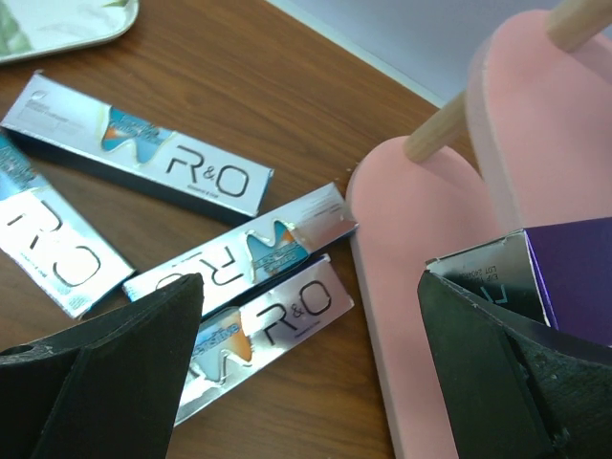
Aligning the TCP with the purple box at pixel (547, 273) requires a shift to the right.
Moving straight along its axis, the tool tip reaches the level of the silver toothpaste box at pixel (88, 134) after 15 centimetres.
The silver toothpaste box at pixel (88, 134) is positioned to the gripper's left.
